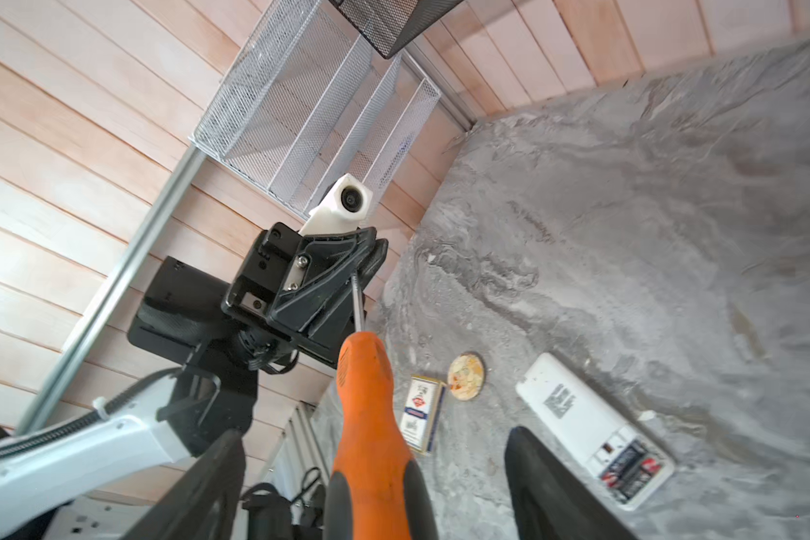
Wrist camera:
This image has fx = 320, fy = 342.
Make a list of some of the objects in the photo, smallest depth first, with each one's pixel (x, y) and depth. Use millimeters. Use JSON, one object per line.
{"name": "white rectangular device", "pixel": [627, 466], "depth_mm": 260}
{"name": "round cracker", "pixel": [466, 377], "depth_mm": 426}
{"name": "small cardboard box", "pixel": [418, 423], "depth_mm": 436}

